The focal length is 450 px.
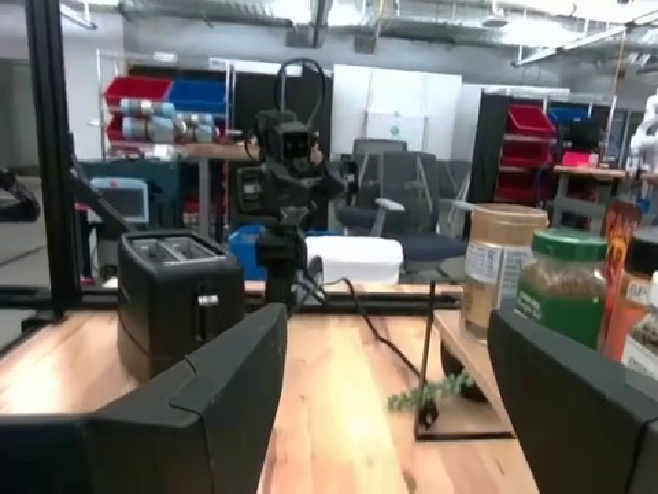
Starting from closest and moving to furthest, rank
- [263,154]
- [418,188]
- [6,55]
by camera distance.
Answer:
[263,154] < [418,188] < [6,55]

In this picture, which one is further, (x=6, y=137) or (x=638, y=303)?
(x=6, y=137)

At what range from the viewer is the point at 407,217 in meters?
3.077

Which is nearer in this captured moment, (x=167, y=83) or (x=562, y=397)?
(x=562, y=397)

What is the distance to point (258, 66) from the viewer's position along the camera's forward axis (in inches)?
197.24

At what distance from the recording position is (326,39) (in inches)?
202.29

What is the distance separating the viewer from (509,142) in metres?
4.588

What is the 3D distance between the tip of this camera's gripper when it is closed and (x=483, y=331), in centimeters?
27.8

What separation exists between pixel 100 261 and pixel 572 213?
12.308 feet

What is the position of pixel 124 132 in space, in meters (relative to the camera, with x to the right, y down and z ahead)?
(-1.162, -0.651, 2.571)

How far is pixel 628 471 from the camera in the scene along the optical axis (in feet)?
0.195

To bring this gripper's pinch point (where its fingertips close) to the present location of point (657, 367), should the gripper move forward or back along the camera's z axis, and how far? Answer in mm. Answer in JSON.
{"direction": "forward", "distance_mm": 72}

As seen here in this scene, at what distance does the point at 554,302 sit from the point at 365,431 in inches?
11.23

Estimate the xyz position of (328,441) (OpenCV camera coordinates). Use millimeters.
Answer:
(0, 202, 460)

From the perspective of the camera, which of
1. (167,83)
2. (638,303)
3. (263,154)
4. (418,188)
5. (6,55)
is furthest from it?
(6,55)

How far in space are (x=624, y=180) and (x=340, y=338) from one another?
3.455m

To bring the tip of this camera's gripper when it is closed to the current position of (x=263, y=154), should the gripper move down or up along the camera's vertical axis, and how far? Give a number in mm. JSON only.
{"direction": "up", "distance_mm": 159}

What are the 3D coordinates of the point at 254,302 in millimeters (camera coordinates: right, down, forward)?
(-134, 100, 809)

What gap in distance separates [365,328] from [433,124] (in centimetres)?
451.2

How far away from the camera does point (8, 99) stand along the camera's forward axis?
4.862m

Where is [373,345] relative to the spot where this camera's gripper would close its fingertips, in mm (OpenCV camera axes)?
(54, 133, 578)

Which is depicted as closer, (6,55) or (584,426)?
(584,426)

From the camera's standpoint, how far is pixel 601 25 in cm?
480.9

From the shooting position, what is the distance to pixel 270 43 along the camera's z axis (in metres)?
5.154

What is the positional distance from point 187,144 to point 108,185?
19.92 inches

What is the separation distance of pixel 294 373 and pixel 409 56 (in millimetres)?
5262

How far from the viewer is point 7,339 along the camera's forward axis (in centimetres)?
69.9
